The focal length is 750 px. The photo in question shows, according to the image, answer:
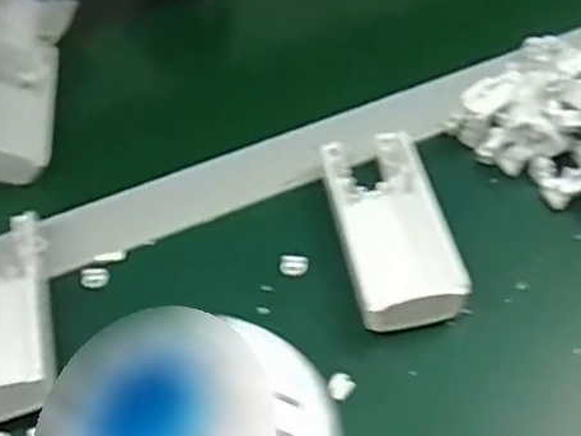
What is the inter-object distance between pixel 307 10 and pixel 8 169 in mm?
1233

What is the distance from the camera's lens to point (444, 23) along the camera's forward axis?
1758 mm

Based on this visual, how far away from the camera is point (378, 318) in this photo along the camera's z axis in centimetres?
33.0

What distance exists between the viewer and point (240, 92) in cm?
149.4

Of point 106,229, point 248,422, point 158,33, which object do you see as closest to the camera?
point 248,422

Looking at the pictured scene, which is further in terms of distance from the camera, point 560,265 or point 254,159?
point 254,159

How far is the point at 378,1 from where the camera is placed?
1673 mm

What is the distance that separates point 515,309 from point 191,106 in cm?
113.8

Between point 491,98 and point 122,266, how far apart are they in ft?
0.699

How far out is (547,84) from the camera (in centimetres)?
38.2

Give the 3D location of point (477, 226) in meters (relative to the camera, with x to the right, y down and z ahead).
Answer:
(0.093, 0.004, 0.372)

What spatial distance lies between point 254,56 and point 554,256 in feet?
3.883

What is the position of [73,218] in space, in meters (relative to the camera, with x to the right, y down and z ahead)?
(-0.116, 0.000, 0.396)

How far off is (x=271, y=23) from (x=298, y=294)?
120.6 cm

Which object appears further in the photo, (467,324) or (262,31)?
(262,31)

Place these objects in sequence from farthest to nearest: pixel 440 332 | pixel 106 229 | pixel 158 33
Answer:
pixel 158 33
pixel 106 229
pixel 440 332

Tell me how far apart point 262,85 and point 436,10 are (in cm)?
50.0

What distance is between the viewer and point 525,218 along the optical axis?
0.378 metres

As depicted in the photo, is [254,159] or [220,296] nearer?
[220,296]

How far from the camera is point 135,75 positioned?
126.7 cm

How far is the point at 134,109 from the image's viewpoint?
1299mm

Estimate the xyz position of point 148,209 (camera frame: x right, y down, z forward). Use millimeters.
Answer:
(-79, -5, 410)

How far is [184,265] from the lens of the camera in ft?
1.236
